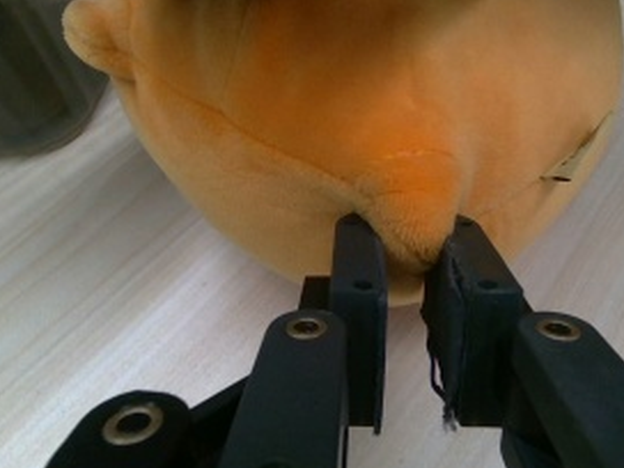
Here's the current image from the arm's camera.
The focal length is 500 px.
closer to viewer the spot at pixel <466, 216> vs the spot at pixel <221, 379> - The spot at pixel <466, 216>
the spot at pixel <599, 200> distance to camera - 17.9 cm
estimated 3D distance, the spot at pixel <368, 49> to the spot at pixel <143, 47> - 5.0 cm
Distance (the spot at pixel <599, 200>, the spot at pixel <134, 28>) - 16.5 cm
Distance (the spot at pixel <466, 216>, the spot at pixel <253, 74>) - 5.6 cm
